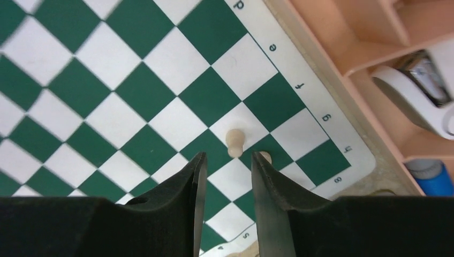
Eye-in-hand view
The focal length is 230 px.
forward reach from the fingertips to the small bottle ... 6 mm
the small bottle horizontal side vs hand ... right
